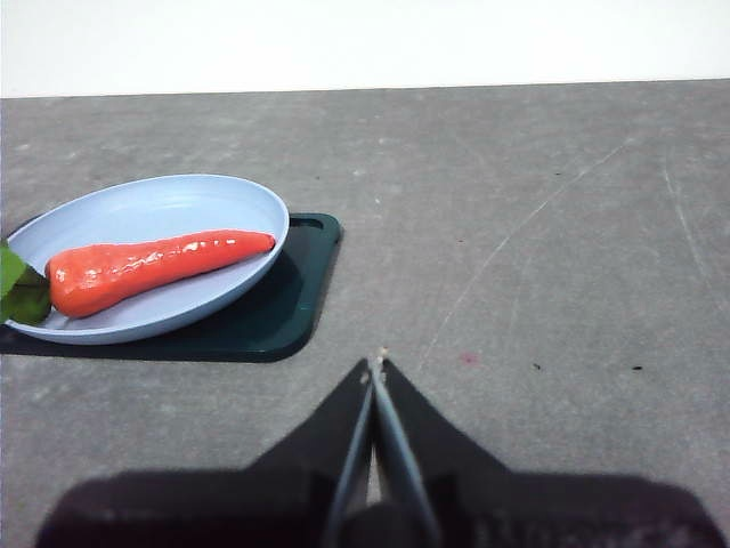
- How far does the camera sit from the point at (x=481, y=104)? Use a full sentence.
- From the viewpoint of this photo, the point at (x=481, y=104) is 65.9 centimeters away.
- Answer this for the image: the point at (x=544, y=191) closer to the camera than the point at (x=692, y=271)? Reply YES or NO.
- NO
- what is distance of the point at (x=406, y=107) to the camera
Use a full sentence.
- From where the picture was taken, the point at (x=406, y=107) is about 66.5 centimeters away.
